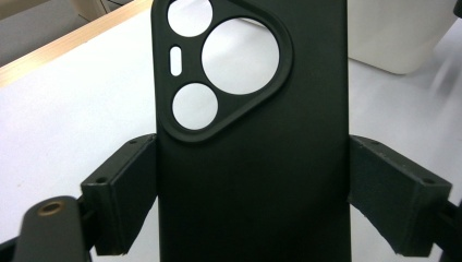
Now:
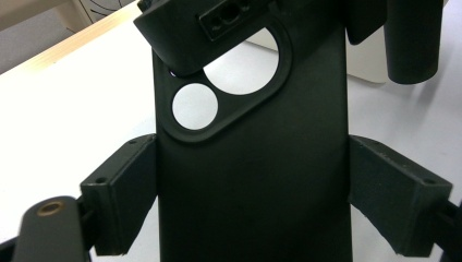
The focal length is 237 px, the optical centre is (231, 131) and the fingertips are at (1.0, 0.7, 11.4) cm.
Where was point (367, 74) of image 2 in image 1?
[388, 65]
